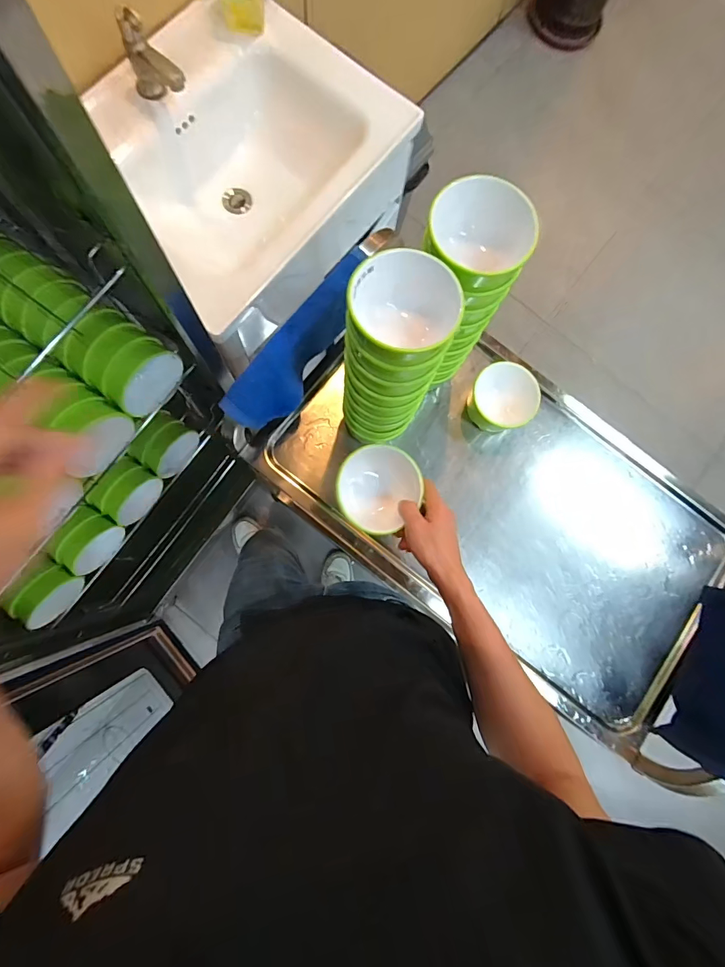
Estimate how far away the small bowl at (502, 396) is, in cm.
71.2
